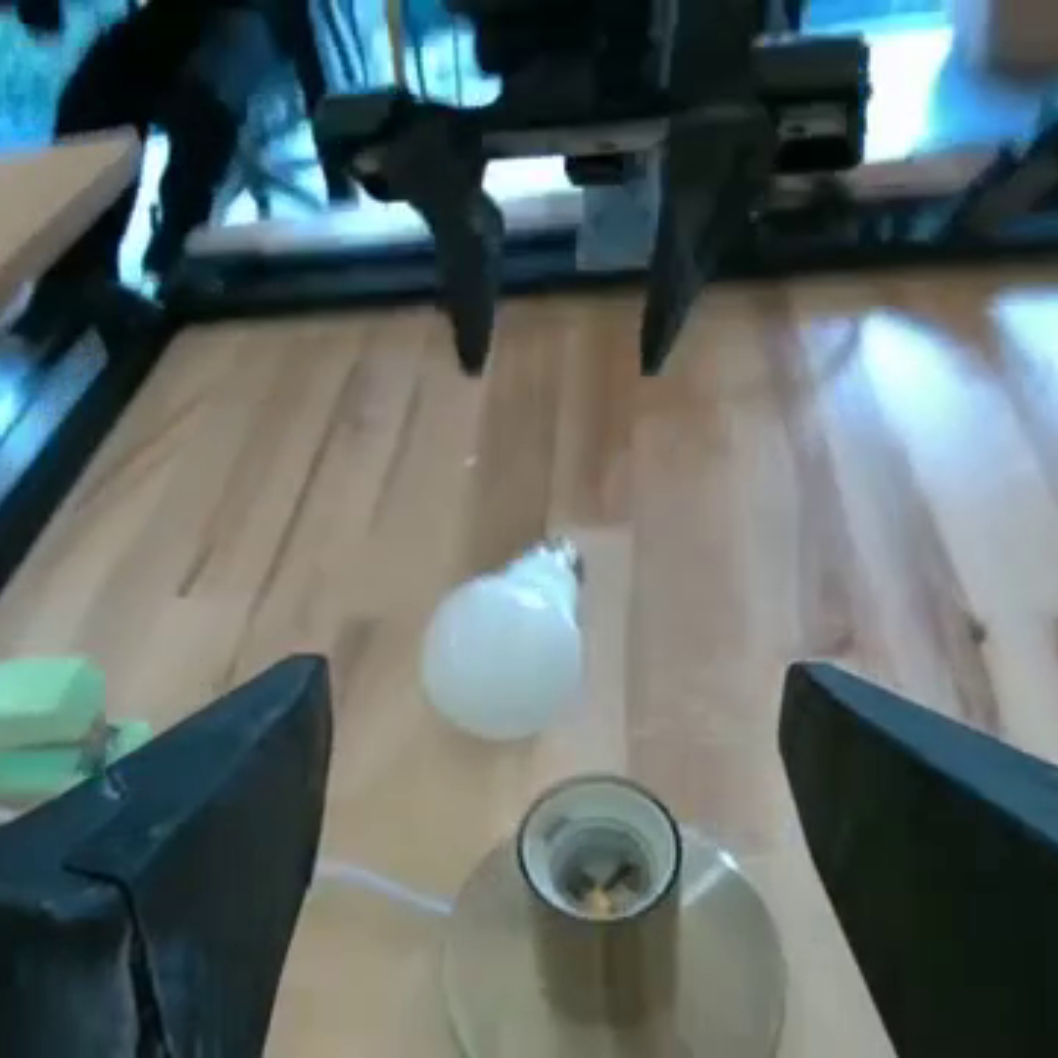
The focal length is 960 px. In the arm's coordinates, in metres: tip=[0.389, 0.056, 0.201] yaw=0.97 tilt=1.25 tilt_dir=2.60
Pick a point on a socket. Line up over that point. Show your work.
Socket: at (595, 868)
Going straight down, the gripper lands: below the picture
Offset right in the picture ≈ 0.004 m
Offset up in the picture ≈ 0.057 m
Picture right, in the arm's axes = (cos(yaw), sin(yaw)) = (cos(0.97), sin(0.97)) = (0.565, 0.825)
Picture up, in the arm's axes = (-sin(yaw), cos(yaw)) = (-0.825, 0.565)
Move = offset right × picture right + offset up × picture up = 0.004 × (0.565, 0.825) + 0.057 × (-0.825, 0.565) = (-0.045, 0.036) m
New position = tip + move = (0.389, 0.056) + (-0.045, 0.036) = (0.344, 0.092) m
Length of the move = √((-0.045)² + 0.036²) = 0.058 m
Lined up already (within 0.02 m)? 0.058 ≥ 0.02, so no
